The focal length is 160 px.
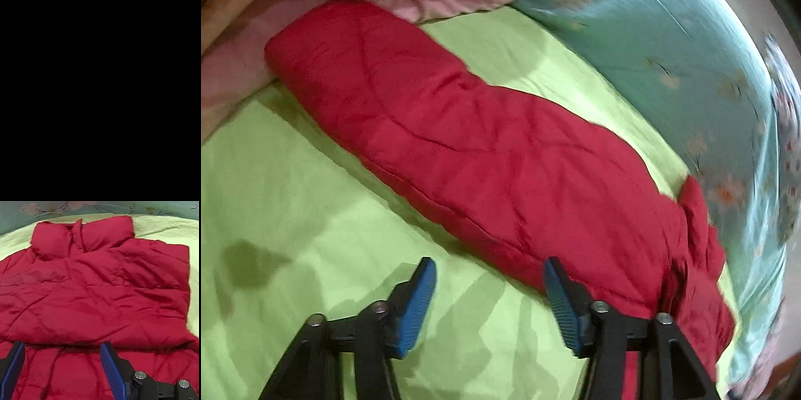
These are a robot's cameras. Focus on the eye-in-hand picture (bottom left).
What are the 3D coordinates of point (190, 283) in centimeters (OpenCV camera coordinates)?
(17.7, -3.2, 26.8)

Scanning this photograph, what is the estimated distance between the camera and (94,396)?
0.156m

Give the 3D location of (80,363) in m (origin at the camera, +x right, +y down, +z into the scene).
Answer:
(-0.021, 0.078, 0.187)

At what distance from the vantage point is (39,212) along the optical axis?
40.2cm

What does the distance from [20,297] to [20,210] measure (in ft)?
1.125

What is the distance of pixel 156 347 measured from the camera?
0.583 ft

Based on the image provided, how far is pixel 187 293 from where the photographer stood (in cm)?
20.7

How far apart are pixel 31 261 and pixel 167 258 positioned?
29.0cm

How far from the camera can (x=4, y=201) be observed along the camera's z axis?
0.359 metres

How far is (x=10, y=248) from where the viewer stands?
0.429 m

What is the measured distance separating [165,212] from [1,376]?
1.541 ft

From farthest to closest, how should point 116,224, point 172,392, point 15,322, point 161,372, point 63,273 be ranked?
point 116,224, point 63,273, point 15,322, point 161,372, point 172,392

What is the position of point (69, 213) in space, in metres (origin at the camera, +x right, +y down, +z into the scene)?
(-0.075, -0.251, 0.406)

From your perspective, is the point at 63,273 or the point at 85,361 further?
the point at 63,273

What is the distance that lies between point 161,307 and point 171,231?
0.253 m

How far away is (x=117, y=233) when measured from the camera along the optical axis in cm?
32.1

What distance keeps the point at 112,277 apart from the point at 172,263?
0.096 m

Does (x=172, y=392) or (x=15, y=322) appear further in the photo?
(x=15, y=322)

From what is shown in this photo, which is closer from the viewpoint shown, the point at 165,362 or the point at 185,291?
the point at 165,362

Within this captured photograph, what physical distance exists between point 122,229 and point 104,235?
45mm

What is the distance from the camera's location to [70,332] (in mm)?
192

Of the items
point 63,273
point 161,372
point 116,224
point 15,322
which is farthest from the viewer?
point 116,224

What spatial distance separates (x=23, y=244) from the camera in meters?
0.426
